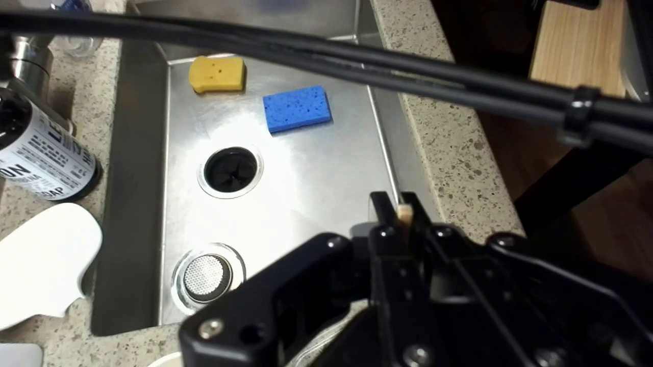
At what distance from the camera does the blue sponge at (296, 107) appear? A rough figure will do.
It's 0.67 meters away.
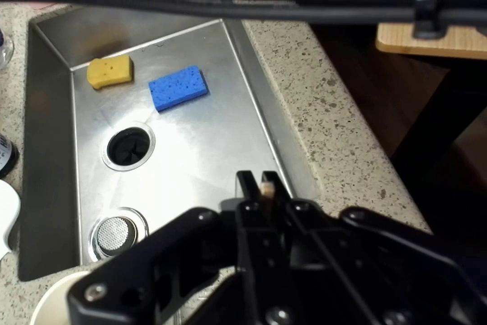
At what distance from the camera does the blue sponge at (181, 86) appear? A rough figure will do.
It's 0.68 meters away.
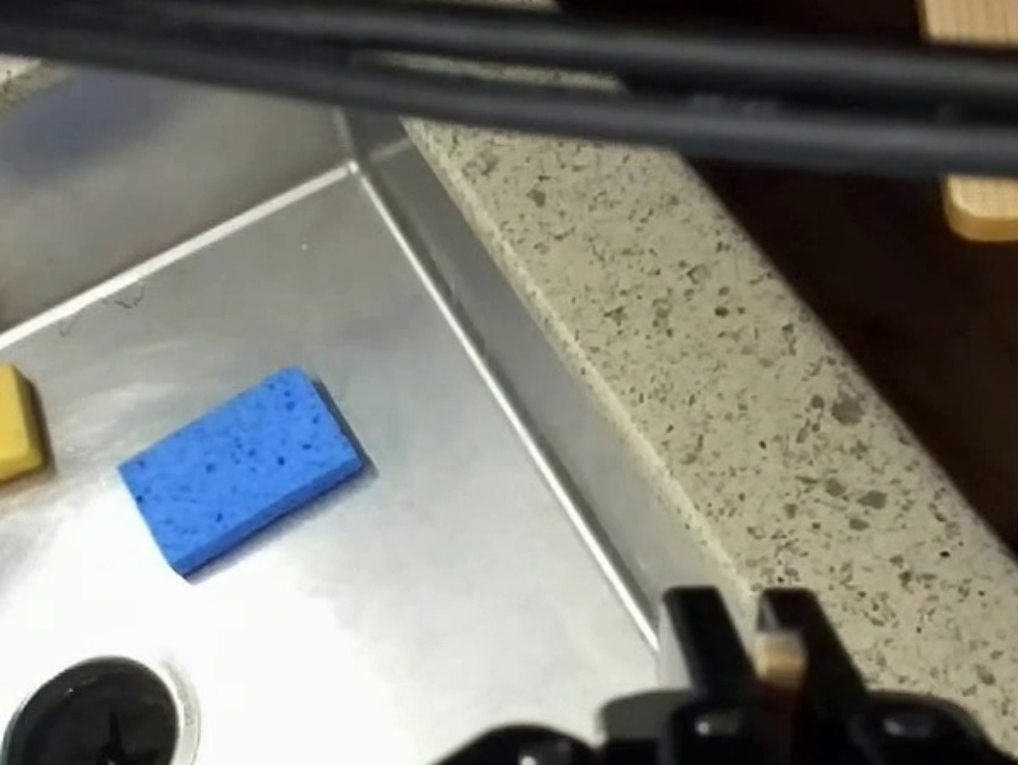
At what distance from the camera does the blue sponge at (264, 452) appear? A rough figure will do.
It's 0.65 meters away.
